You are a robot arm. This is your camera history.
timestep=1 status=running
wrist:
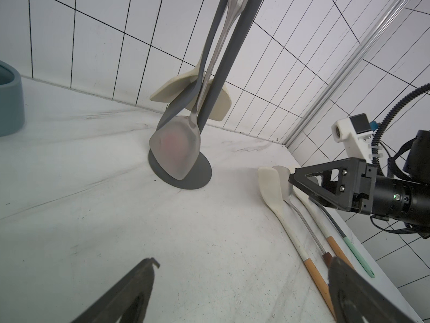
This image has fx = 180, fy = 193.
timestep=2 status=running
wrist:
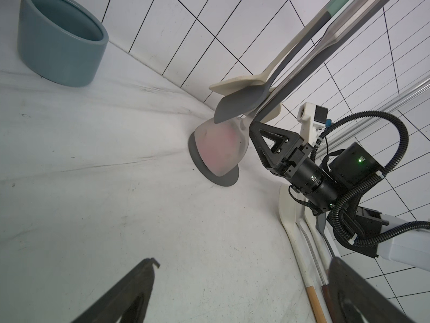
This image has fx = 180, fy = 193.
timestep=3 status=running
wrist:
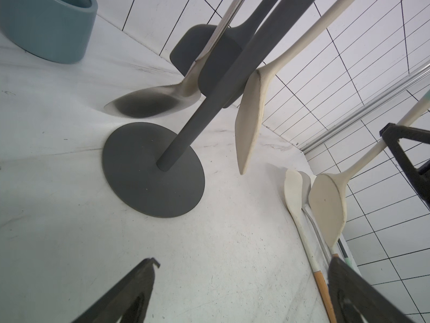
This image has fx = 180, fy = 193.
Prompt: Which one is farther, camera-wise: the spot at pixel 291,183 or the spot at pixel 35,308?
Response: The farther one is the spot at pixel 291,183.

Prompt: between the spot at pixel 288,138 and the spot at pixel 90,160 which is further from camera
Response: That's the spot at pixel 288,138.

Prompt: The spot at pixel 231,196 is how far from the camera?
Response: Roughly 32.5 centimeters.

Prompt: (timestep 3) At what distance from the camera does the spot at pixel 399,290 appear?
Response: Somewhere near 48.8 centimeters.

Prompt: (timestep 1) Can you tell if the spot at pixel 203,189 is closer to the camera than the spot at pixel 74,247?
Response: no

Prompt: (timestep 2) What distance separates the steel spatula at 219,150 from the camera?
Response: I'd estimate 33.6 centimeters.

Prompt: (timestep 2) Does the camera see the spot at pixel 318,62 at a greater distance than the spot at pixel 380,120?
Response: no

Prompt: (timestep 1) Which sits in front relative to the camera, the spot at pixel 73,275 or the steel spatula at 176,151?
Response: Pretty sure it's the spot at pixel 73,275.

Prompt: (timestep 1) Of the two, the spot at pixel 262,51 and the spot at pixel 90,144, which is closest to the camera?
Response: Pretty sure it's the spot at pixel 90,144.

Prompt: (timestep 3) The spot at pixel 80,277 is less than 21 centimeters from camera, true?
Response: yes

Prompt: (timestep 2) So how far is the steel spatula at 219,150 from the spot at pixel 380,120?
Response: About 74.8 centimeters, straight-line.

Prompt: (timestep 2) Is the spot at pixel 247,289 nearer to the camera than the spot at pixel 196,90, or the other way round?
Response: The spot at pixel 247,289 is nearer.

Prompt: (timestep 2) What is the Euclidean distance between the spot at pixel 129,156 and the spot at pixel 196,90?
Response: It comes to 31.4 centimeters.

